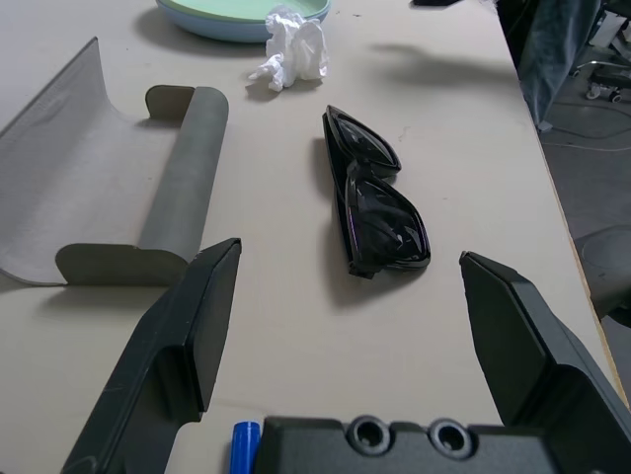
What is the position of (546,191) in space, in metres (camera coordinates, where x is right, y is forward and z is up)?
(0.160, 0.267, 0.032)

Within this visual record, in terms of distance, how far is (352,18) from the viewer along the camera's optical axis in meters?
0.503

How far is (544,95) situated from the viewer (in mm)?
1185

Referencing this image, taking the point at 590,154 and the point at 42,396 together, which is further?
the point at 590,154

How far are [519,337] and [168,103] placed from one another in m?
0.267

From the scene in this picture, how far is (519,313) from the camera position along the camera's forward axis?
0.294ft

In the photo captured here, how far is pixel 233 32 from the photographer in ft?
1.210

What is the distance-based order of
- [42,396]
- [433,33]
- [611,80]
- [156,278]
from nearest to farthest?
[42,396]
[156,278]
[433,33]
[611,80]

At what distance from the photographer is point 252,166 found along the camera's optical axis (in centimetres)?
26.0

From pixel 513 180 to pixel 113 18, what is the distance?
17.66 inches

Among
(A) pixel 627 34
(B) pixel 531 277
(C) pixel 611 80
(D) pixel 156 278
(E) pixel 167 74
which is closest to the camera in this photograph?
(D) pixel 156 278

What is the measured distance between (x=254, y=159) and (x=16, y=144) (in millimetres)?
131

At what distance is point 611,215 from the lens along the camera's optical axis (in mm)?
1460

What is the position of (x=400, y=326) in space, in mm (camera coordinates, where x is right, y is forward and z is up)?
(40, 181, -42)

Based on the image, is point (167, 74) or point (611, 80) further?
point (611, 80)

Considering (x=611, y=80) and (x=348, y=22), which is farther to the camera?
(x=611, y=80)

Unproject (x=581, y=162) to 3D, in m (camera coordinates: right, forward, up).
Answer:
(1.171, 1.700, 0.329)

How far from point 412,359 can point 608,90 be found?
280.3cm

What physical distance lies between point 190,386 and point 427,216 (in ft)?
0.615

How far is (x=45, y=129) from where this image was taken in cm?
19.6

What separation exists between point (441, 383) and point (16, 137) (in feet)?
0.708

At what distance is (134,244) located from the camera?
0.539 ft

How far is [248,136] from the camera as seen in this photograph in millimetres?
285
